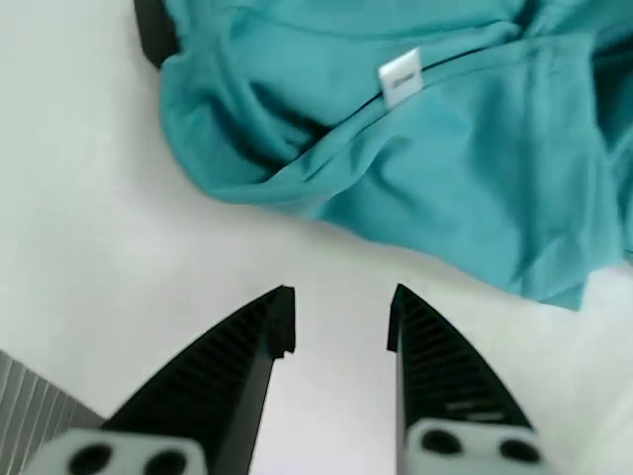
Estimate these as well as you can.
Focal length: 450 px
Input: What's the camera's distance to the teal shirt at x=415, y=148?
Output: 14.7 centimetres
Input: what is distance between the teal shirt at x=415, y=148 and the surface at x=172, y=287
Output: 14.5 centimetres
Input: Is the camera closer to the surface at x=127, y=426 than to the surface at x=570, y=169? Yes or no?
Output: yes
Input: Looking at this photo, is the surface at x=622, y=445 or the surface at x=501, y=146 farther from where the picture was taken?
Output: the surface at x=622, y=445
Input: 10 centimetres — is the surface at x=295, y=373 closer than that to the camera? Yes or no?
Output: no
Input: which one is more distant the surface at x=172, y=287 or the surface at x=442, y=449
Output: the surface at x=172, y=287
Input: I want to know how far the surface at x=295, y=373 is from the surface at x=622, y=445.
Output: 14.0 centimetres
